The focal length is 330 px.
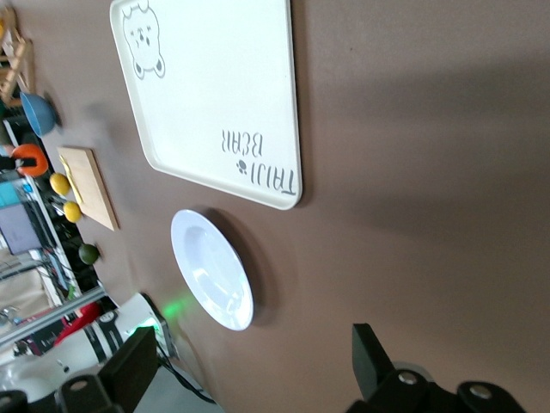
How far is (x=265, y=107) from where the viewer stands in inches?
14.49

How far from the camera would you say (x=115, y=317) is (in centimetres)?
96.5

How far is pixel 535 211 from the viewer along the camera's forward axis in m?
0.224

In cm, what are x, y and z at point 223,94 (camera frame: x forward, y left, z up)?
(40.9, 6.6, 14.0)

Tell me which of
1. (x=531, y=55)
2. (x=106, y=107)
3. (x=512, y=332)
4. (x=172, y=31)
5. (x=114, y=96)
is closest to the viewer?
(x=531, y=55)

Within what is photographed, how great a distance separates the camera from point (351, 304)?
387 mm

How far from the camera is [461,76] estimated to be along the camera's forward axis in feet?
0.743

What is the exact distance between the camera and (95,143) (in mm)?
837

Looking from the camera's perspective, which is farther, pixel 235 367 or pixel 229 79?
pixel 235 367

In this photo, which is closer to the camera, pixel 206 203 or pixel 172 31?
pixel 172 31

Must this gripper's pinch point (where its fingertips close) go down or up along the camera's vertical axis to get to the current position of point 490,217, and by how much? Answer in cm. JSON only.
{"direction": "up", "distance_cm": 5.3}

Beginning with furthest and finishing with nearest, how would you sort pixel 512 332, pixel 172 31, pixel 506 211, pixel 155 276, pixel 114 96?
pixel 155 276
pixel 114 96
pixel 172 31
pixel 512 332
pixel 506 211

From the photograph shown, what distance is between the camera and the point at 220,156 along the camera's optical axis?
462 millimetres

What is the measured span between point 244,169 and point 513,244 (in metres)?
0.300

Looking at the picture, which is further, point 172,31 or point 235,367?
point 235,367

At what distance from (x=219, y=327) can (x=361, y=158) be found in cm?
52.8

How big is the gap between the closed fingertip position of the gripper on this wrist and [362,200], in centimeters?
19.7

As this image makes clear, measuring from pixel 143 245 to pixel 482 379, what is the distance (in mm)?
774

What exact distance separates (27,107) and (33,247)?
1.848 m

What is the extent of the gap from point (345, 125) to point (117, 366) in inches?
10.28

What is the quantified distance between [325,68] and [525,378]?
31.1 cm

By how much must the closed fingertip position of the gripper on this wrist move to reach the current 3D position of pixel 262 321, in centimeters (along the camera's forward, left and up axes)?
(39.1, 1.4, -13.0)

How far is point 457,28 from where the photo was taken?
0.717 ft

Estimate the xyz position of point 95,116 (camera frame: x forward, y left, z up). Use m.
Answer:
(0.771, 0.424, 0.213)

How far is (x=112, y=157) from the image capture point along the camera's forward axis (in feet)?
2.594

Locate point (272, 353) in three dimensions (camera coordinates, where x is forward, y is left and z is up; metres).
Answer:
(0.571, 0.007, -0.250)

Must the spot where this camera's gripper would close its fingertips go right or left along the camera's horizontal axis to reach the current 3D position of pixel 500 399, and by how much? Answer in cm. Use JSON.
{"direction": "right", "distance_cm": 7.3}
